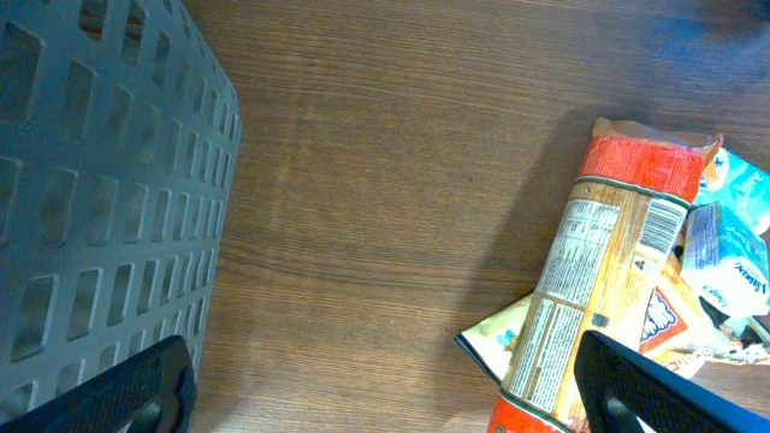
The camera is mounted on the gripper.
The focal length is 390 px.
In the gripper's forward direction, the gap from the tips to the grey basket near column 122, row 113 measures 9.7 cm.
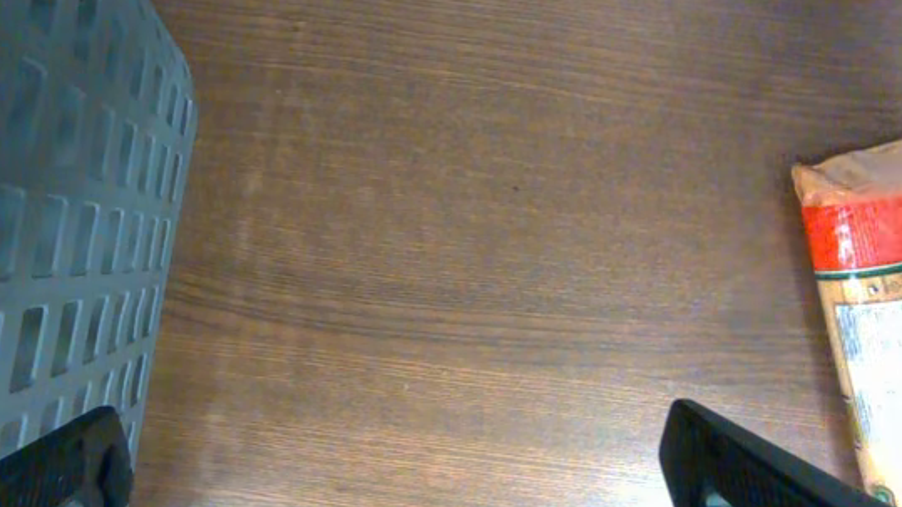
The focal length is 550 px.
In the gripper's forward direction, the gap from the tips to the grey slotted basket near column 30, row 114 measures 10.8 cm.
